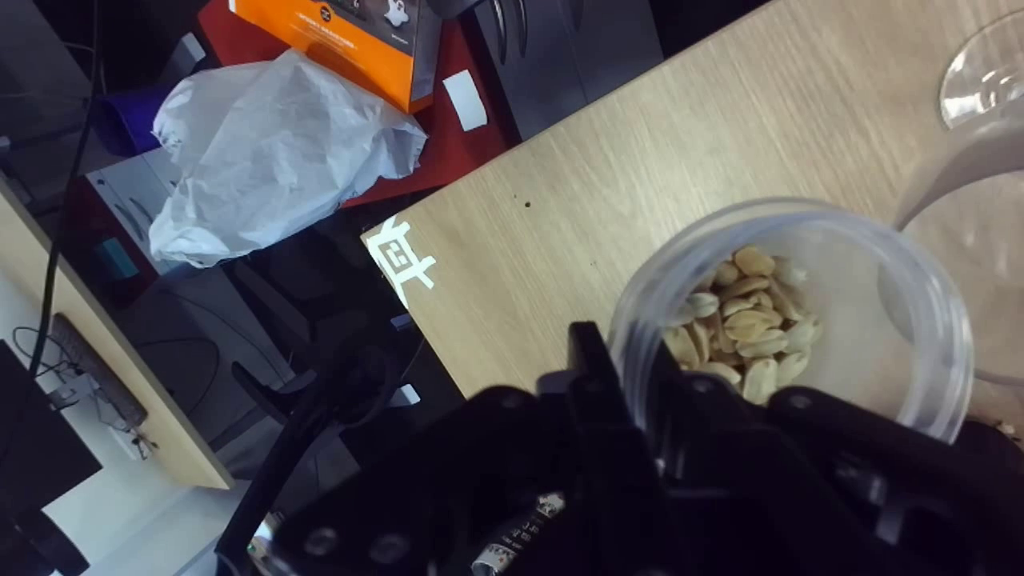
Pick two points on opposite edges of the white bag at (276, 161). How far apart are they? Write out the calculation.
Actual size: about 26.0 cm
Edge pixels: (241, 65), (301, 228)
Apparent size = sqrt((301 - 241)^2 + (228 - 65)^2) = 174 px
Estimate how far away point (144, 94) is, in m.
1.976
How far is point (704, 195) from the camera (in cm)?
47.6
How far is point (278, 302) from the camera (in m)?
1.500
